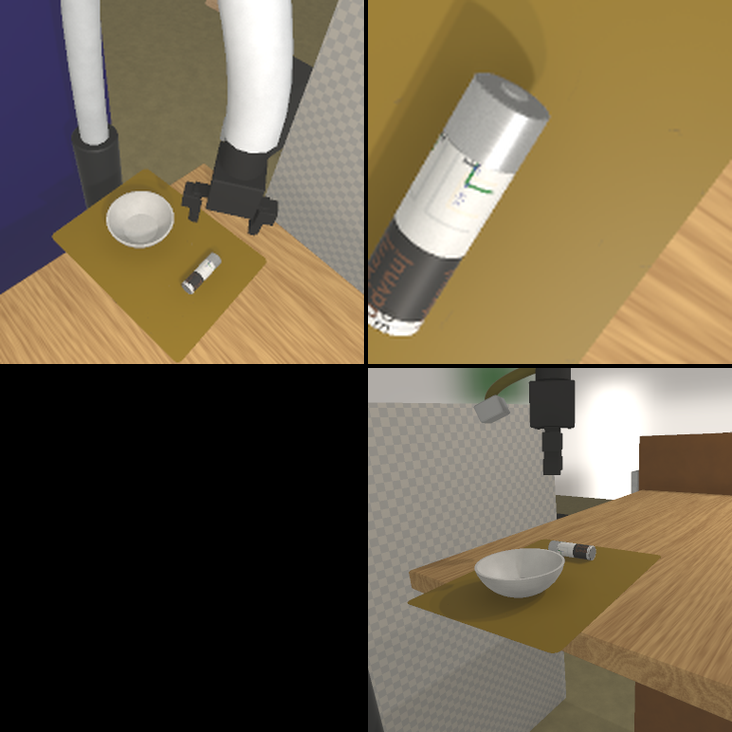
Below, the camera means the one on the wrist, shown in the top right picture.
does the battery at (448, 202) exceed 420 mm in distance from the camera
True or false?
Answer:
false
Please estimate how far the battery at (448, 202) lies from pixel (373, 22). Tell me briefly.
Answer:
About 49 mm, straight-line.
Work out how far pixel (651, 36) is from the camera's viewpoint. Tell me briefly.
Answer:
204 mm from the camera.
What is the distance between the camera and pixel (373, 22)? Tell me briefly.
Answer:
The camera is 198 mm from pixel (373, 22).
Find the depth of pixel (620, 216). Tell me briefly.
Answer:
About 225 mm from the camera.
Depth reading at pixel (624, 240)? Tell me briefly.
Answer:
It's about 228 mm away.
How far away from the viewer does pixel (406, 69) sit? Tell me briefly.
Answer:
Close to 204 mm.
